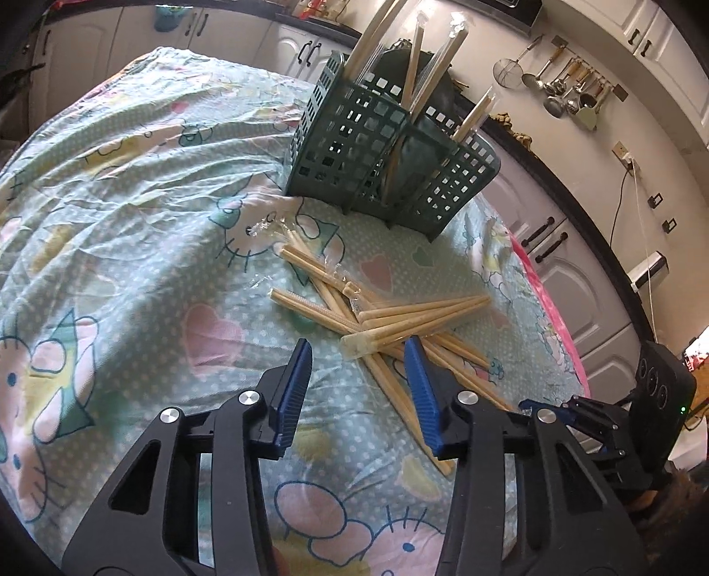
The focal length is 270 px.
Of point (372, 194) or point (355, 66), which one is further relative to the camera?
point (372, 194)

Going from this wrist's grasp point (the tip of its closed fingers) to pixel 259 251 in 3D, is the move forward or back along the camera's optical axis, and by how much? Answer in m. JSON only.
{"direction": "forward", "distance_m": 0.031}

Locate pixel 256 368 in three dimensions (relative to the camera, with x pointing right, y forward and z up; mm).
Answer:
(-46, 120, -41)

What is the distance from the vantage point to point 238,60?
3.256 feet

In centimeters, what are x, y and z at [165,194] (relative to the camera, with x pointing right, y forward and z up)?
(-12.8, 14.7, 6.0)

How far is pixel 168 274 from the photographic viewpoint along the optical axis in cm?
11.0

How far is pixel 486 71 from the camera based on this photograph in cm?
90.3

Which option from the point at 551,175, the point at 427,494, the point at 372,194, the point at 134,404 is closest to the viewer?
the point at 134,404

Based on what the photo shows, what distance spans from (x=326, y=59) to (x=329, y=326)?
1.17m

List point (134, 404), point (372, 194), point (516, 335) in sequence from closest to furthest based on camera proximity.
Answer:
point (134, 404)
point (372, 194)
point (516, 335)

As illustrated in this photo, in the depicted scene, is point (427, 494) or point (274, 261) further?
point (274, 261)

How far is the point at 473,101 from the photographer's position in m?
1.01

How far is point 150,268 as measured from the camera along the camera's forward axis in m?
0.11

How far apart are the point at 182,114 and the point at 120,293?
0.23m

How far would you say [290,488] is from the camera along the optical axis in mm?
91

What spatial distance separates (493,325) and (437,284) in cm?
8.0

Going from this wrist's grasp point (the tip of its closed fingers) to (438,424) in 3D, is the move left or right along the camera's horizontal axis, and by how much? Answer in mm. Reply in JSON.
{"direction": "right", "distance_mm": 25}

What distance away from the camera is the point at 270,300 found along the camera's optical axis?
0.480ft

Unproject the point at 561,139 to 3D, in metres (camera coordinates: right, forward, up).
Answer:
(0.929, 0.832, 0.638)

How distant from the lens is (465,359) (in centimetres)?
20.0

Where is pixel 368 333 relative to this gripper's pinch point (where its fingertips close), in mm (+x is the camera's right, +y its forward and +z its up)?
(8, 5, 9)

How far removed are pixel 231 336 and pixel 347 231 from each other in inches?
5.20

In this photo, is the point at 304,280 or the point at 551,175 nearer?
the point at 304,280

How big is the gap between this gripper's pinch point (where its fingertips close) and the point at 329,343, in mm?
22

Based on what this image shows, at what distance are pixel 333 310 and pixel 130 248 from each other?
5.02 inches

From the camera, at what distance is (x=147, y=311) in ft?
0.32

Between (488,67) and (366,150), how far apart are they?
132.4cm
